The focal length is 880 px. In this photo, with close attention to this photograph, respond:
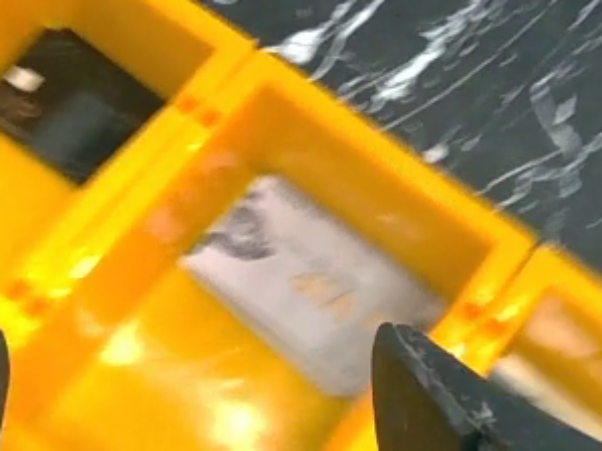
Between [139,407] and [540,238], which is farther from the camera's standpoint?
[540,238]

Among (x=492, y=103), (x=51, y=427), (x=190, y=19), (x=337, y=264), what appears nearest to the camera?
(x=190, y=19)

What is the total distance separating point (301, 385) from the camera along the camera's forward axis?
35.2 cm

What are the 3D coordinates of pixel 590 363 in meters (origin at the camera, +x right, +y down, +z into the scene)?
(0.103, 0.050, 0.321)

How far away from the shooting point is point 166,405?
13.56 inches

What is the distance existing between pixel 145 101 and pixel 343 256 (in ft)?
0.37

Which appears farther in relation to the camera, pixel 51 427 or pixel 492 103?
pixel 492 103

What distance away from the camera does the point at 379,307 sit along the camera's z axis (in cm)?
36.0

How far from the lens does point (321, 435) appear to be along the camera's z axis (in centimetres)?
34.6

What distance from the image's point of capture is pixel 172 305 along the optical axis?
0.36 m

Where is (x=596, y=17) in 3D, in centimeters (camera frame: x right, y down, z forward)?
(13.9, -9.9, 42.7)

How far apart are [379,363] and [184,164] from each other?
0.561 feet

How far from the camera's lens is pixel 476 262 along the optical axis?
0.32 m

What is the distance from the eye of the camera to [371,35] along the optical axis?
413mm

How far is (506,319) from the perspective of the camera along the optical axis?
292 millimetres

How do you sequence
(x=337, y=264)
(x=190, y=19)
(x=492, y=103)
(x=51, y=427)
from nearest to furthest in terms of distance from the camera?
(x=190, y=19) < (x=51, y=427) < (x=337, y=264) < (x=492, y=103)

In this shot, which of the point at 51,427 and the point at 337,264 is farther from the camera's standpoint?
the point at 337,264

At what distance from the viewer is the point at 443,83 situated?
0.41 metres

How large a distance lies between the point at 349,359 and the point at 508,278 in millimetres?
83

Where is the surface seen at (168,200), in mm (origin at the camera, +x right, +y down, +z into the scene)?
(-47, -9, 307)

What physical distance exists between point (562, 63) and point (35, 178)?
247 millimetres

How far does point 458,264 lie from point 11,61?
0.714ft

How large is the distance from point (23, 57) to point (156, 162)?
0.426ft
